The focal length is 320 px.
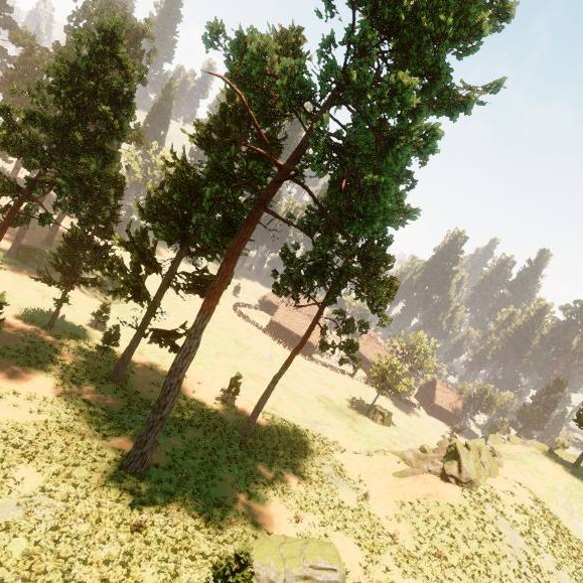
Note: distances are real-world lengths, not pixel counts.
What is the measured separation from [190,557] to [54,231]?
53.9 metres

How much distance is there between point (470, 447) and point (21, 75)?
288ft

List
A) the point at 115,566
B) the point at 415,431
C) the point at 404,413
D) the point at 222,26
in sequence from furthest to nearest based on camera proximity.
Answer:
the point at 404,413 → the point at 415,431 → the point at 222,26 → the point at 115,566

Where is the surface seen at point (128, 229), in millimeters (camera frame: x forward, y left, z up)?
(26172, 12949, 4977)

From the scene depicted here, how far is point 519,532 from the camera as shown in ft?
74.4

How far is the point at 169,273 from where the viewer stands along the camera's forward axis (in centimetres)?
2805

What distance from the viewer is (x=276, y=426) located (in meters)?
34.7

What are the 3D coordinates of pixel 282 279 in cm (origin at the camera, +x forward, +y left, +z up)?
(2665, 70, 100)

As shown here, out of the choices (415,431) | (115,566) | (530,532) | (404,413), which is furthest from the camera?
(404,413)

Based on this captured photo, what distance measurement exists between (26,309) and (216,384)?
20782mm

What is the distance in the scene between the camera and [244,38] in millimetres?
18500

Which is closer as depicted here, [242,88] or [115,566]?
[115,566]

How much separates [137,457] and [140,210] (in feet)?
60.0

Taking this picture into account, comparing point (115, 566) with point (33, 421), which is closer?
point (115, 566)

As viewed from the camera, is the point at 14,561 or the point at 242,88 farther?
the point at 242,88

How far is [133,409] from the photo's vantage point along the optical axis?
27.1 meters

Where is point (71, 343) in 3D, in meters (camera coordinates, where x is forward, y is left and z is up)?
(31.79, 21.02, -5.03)

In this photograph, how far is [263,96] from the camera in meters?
21.2

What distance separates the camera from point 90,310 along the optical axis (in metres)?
42.2

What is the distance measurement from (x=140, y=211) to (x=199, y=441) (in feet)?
62.9

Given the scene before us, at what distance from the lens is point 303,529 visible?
20.9 meters

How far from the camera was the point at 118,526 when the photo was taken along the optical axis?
15597 mm

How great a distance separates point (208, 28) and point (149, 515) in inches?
1071
